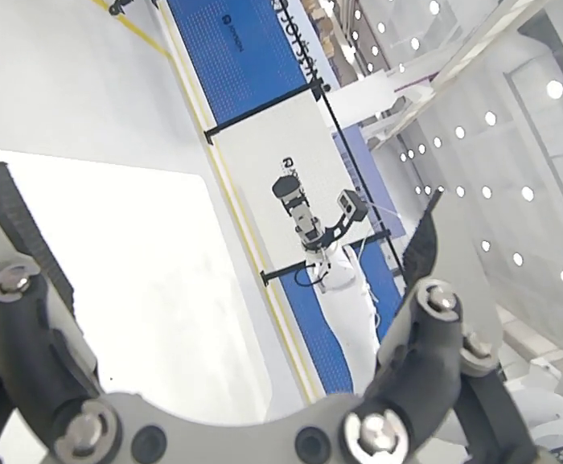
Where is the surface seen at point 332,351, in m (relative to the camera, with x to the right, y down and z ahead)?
(0.442, 1.047, 3.642)

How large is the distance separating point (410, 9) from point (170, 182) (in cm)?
575.2

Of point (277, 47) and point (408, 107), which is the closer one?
point (277, 47)

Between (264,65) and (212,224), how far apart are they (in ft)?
9.344

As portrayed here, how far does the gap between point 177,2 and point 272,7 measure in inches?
39.03

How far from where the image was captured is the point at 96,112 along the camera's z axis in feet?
5.797

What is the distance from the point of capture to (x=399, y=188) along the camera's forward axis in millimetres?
7047

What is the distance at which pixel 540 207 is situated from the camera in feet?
17.896

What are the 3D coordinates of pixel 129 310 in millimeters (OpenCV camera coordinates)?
(-212, 110, 536)

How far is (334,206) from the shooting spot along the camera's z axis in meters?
3.490

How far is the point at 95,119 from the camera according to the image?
174.8cm

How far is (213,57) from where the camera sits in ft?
11.444

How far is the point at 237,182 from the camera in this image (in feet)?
11.919

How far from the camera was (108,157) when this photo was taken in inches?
69.19

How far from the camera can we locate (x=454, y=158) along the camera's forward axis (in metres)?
6.663

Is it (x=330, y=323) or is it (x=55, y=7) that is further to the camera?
(x=55, y=7)

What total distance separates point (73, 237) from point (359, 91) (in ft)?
17.505

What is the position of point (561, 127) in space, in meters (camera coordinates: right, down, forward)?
(3.243, -1.201, 4.569)

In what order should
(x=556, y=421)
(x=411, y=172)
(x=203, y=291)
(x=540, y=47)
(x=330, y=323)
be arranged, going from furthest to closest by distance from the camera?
(x=411, y=172) → (x=540, y=47) → (x=330, y=323) → (x=203, y=291) → (x=556, y=421)

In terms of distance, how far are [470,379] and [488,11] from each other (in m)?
5.399

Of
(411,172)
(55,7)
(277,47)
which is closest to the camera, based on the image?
(55,7)

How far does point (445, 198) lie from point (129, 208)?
0.578m

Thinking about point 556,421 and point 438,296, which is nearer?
point 438,296
